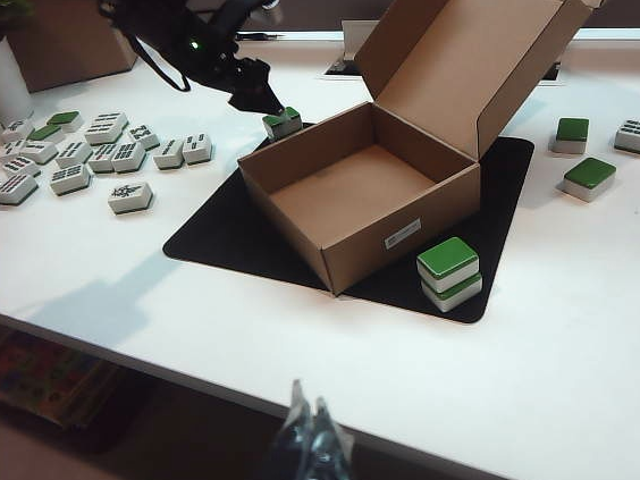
If the mahjong tile at pixel (198, 146) had to be moved to sit on the centre marker, should it go left or right?
right
Is pulling the green tile at pixel (591, 173) to the right in the photo a way to move it away from the mahjong tile at pixel (198, 146)?
yes
